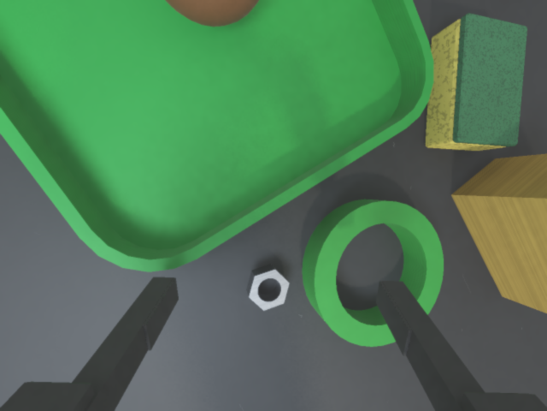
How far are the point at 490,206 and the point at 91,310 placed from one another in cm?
29.4

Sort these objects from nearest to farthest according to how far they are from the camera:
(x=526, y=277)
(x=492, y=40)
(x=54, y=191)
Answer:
1. (x=54, y=191)
2. (x=492, y=40)
3. (x=526, y=277)

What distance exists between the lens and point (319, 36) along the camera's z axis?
18.6 cm

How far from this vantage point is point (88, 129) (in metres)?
0.156

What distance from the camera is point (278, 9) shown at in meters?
0.177

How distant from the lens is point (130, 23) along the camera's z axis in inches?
6.18

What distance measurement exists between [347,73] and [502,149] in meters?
0.169

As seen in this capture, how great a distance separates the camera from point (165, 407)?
18.2 centimetres

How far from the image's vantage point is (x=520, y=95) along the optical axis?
19.7 centimetres

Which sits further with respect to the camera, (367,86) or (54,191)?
(367,86)

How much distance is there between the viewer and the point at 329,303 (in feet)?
0.590

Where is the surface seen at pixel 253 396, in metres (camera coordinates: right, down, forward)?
(-0.015, 0.144, 0.197)

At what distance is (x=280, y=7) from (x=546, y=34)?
257mm

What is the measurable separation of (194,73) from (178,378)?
20.8 cm

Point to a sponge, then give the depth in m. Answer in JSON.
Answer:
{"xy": [476, 85], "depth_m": 0.187}

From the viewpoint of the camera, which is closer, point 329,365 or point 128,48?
point 128,48

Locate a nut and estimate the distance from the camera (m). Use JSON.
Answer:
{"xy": [271, 296], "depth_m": 0.187}

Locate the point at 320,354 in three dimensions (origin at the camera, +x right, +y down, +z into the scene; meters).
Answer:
(0.037, 0.119, 0.208)

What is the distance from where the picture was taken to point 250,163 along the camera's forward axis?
7.11 inches
